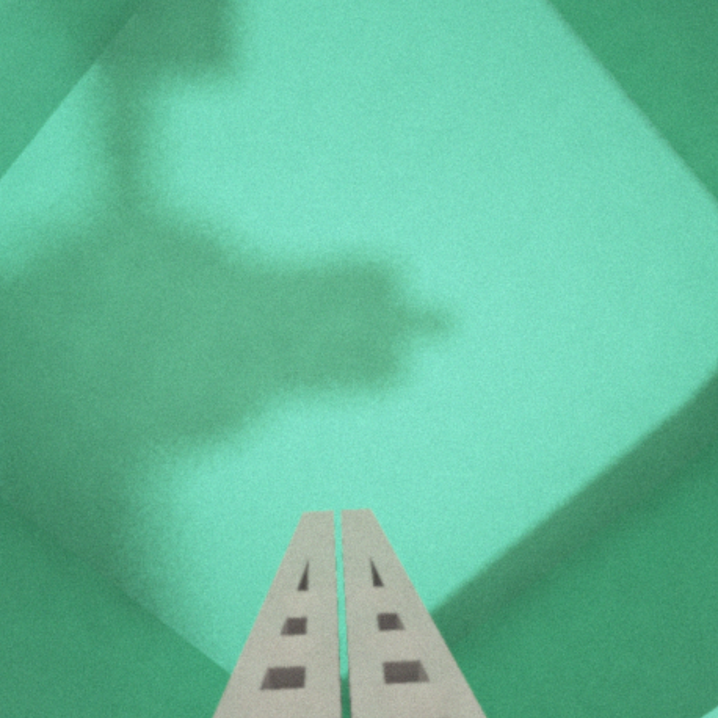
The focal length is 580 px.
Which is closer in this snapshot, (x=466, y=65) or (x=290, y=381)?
(x=466, y=65)

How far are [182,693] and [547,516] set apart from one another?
0.117 meters

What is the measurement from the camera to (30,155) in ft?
0.452

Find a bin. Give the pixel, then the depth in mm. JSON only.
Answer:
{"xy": [333, 303], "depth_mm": 152}

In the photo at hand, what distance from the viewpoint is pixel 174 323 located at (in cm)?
15.2

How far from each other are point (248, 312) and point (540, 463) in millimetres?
92

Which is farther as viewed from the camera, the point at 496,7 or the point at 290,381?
the point at 290,381

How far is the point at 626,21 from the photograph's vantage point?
0.379 ft

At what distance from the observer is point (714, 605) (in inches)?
5.35

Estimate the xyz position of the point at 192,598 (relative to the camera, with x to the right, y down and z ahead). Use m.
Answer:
(-0.051, 0.073, 0.179)

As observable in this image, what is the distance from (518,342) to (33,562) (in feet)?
0.480

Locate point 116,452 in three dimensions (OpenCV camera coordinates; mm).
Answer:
(-69, 26, 163)

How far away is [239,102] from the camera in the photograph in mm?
136

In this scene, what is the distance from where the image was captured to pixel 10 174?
139 mm

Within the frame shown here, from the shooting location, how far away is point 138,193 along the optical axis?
0.142 meters

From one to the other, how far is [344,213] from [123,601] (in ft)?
0.432

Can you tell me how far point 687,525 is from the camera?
15.5cm
